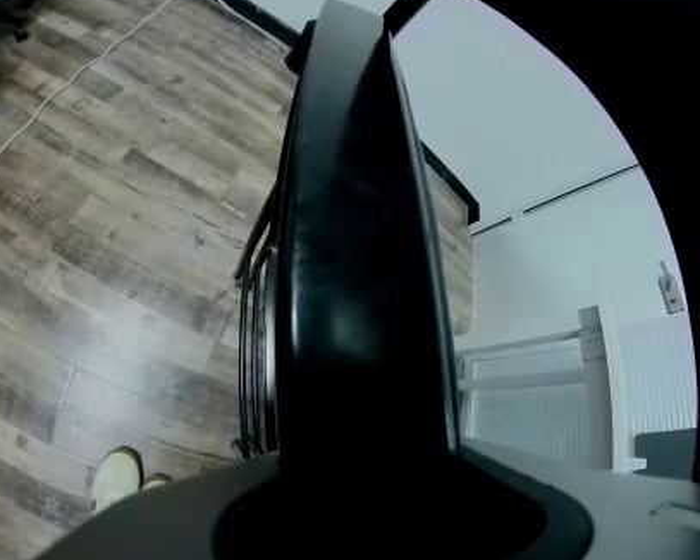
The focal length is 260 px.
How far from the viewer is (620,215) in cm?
87.0

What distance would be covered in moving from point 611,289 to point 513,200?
94.2cm

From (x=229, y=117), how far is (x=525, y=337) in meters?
1.20

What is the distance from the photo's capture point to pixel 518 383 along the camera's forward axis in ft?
2.92

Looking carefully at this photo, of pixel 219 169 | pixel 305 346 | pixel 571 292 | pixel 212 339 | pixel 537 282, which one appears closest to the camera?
pixel 305 346

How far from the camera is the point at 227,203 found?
797mm

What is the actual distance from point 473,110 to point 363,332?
5.359 ft

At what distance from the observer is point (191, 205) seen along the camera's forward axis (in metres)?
0.73

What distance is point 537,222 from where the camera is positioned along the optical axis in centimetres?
130.8

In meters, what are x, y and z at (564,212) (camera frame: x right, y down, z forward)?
(1.188, -0.426, 1.165)

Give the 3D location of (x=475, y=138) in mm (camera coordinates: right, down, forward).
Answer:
(707, -865, 1351)

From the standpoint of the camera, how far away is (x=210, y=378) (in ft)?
2.03

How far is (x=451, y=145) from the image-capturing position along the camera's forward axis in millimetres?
1456

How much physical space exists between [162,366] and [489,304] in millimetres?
1465

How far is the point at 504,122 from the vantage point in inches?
47.11

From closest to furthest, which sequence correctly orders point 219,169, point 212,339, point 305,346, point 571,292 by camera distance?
point 305,346 < point 212,339 < point 219,169 < point 571,292

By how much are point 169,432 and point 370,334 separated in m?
0.71

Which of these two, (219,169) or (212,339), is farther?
(219,169)

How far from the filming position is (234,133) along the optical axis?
2.896 feet

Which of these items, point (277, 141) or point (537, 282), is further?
point (537, 282)

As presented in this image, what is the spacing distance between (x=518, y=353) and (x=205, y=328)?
1.22 meters

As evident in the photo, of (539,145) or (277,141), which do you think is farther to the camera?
(539,145)

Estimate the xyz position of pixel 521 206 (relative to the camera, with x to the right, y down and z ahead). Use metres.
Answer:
(1.071, -0.499, 1.426)
